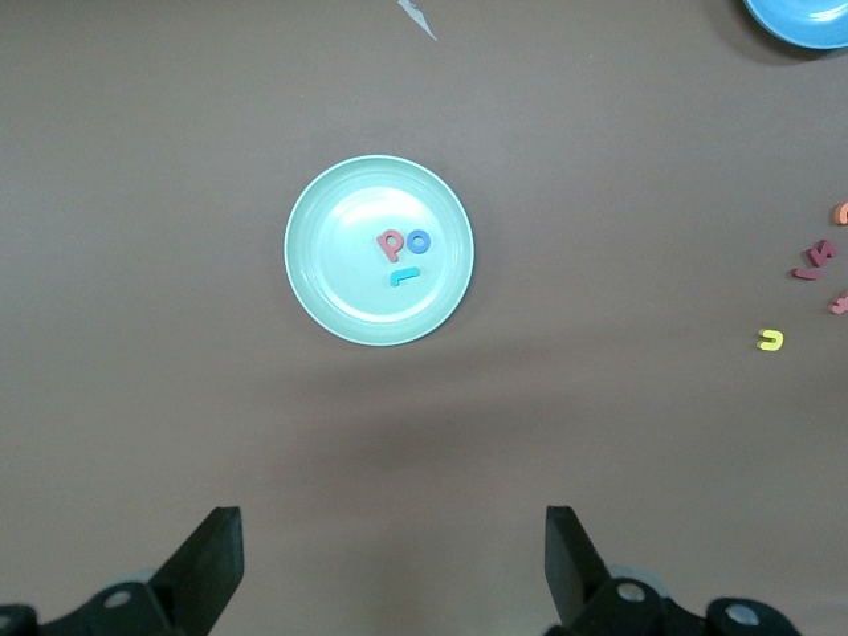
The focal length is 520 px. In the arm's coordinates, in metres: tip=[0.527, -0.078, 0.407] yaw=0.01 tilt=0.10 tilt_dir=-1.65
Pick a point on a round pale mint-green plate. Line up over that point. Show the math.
Round pale mint-green plate: at (375, 301)
Going straight down, the gripper lands at: (422, 311)
Gap right in the image ≈ -0.051 m
Gap up in the image ≈ 0.012 m
Image right, in the arm's axes = (cos(yaw), sin(yaw)) = (cos(0.01), sin(0.01)) = (1.000, 0.010)
Image up, in the arm's axes = (-sin(yaw), cos(yaw)) = (-0.010, 1.000)
Move = gap right × image right + gap up × image up = -0.051 × (1.000, 0.010) + 0.012 × (-0.010, 1.000) = (-0.051, 0.011) m
New position = tip + move = (0.527, -0.078) + (-0.051, 0.011) = (0.476, -0.067) m
Length of the move = √((-0.051)² + 0.011²) = 0.052 m
Lined up before the move (within 0.02 m)? 0.052 ≥ 0.02, so no
